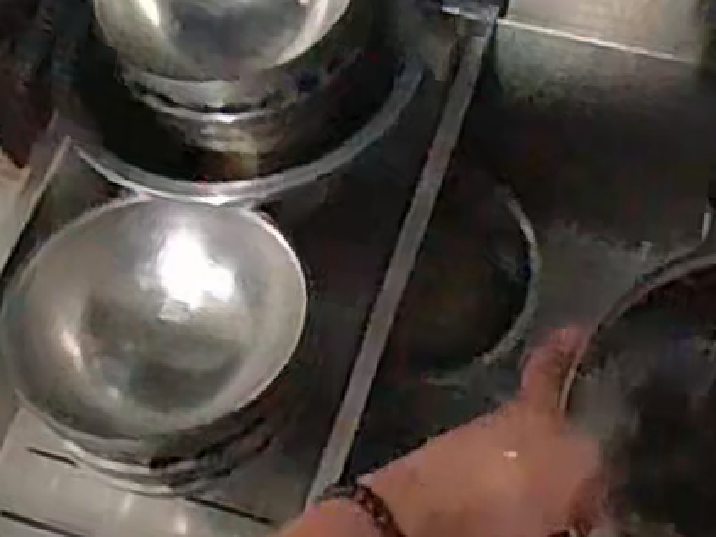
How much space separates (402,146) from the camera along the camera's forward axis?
0.56 m

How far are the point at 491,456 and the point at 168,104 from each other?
10.92 inches

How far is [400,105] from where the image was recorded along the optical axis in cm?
56.4

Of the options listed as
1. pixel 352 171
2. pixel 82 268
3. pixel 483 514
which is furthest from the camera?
pixel 352 171

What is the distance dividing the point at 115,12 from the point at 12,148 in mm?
83

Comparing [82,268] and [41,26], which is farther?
[41,26]

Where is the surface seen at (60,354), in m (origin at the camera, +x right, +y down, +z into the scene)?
(-0.124, 0.036, 0.507)

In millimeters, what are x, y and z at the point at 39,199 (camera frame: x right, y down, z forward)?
(-154, -34, 588)

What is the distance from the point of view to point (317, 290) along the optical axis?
0.55 meters

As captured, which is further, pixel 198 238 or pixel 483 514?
pixel 198 238

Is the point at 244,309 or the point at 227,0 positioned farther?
the point at 227,0

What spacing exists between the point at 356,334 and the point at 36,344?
14.1 centimetres

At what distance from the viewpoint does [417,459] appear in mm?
383

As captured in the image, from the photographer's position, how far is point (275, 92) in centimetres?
55.7

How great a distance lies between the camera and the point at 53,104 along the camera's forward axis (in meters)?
0.58

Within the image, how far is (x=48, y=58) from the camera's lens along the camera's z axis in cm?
57.5

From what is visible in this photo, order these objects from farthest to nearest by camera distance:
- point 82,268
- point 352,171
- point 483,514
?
1. point 352,171
2. point 82,268
3. point 483,514

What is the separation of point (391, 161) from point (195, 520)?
193 millimetres

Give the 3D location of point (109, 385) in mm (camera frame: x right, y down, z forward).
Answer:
(-106, 50, 519)

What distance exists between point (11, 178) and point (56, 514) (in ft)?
0.53

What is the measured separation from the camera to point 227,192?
1.860 ft

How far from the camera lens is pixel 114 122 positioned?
61.0cm

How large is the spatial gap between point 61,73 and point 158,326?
14.1cm
